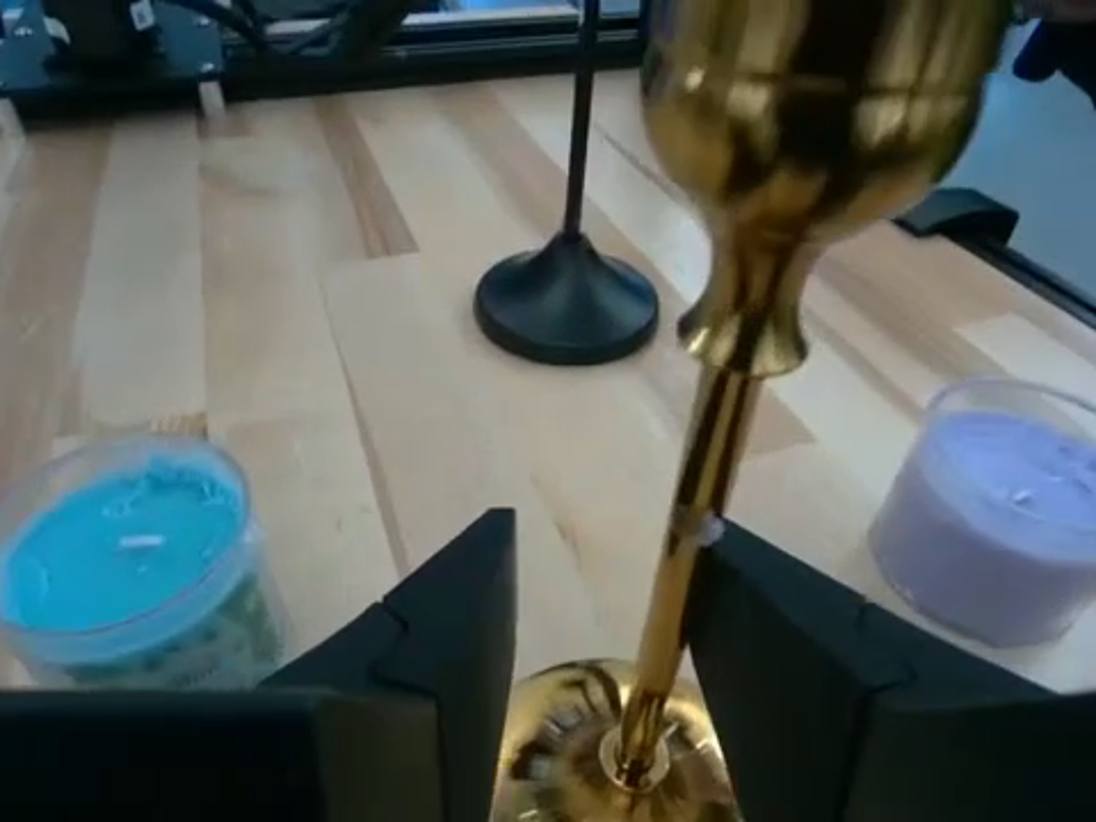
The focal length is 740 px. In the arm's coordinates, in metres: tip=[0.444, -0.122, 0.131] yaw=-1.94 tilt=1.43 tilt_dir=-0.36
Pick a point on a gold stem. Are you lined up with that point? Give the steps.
Gold stem: pixel (695, 537)
Going straight down, the gripper lands at: (609, 779)
Offset right in the image ≈ 0.010 m
Offset up in the image ≈ -0.018 m (measured parallel to the ground, though from here the point appears above the landing spot)
Image right, in the arm's axes = (cos(yaw), sin(yaw)) = (cos(-1.94), sin(-1.94)) = (-0.361, -0.933)
Image up, in the arm's axes = (-sin(yaw), cos(yaw)) = (0.933, -0.361)
Move = offset right × image right + offset up × image up = 0.010 × (-0.361, -0.933) + (-0.018) × (0.933, -0.361) = (-0.020, -0.003) m
New position = tip + move = (0.444, -0.122) + (-0.020, -0.003) = (0.424, -0.125) m
Length of the move = √((-0.020)² + (-0.003)²) = 0.02022 m
Lined up (within 0.02 m)? 0.02022 ≥ 0.02, so no
